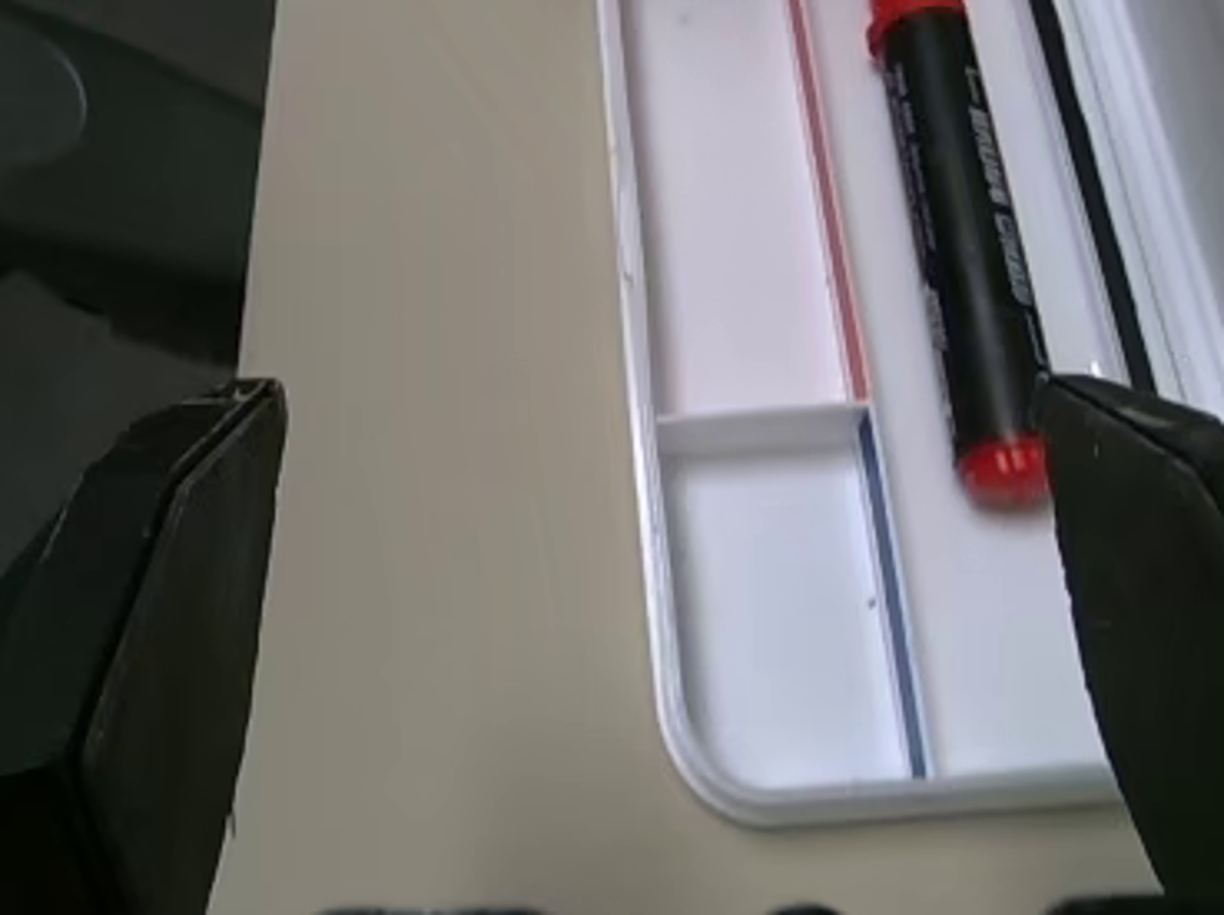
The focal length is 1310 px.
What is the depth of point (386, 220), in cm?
25.9
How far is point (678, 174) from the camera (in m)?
0.25
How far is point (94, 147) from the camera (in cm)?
43.6
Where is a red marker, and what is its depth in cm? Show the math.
Pixel: (966, 237)
Edges: (915, 213), (1009, 193)
Apparent size = sqrt((1009 - 915)^2 + (213 - 193)^2) = 96 px
Physical size: about 1.7 cm
Distance from the camera = focal length * physical size / apparent size = 1310 * 1.7 / 96 = 23.2 cm
